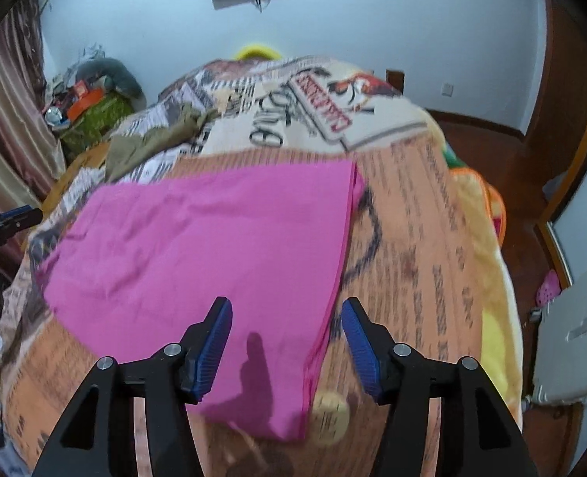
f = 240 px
Camera-wise, pixel (x=190, y=333) or pixel (x=128, y=284), which is closer?
Pixel (x=190, y=333).
In this picture, how far from the camera is the folded pink pants located at (x=214, y=251)? Don't guess: give "can't see it" if it isn't shown.
202mm or so.
